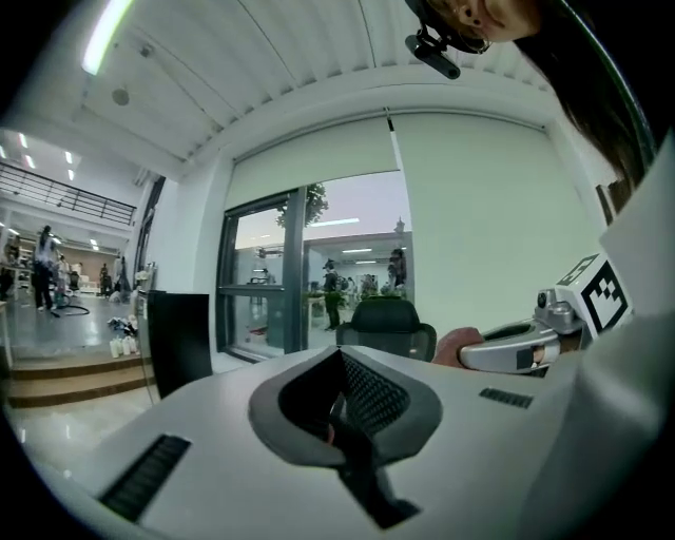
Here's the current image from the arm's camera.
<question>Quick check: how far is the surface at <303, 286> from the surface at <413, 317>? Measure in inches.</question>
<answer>~32.3 in</answer>
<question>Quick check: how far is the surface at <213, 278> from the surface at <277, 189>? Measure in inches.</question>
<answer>~44.8 in</answer>
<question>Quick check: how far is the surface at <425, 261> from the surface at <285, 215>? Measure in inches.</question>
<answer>~45.0 in</answer>
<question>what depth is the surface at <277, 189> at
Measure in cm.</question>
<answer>~130.4 cm</answer>
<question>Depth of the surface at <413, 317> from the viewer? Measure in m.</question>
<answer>~0.757 m</answer>
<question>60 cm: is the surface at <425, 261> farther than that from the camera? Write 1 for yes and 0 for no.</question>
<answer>1</answer>
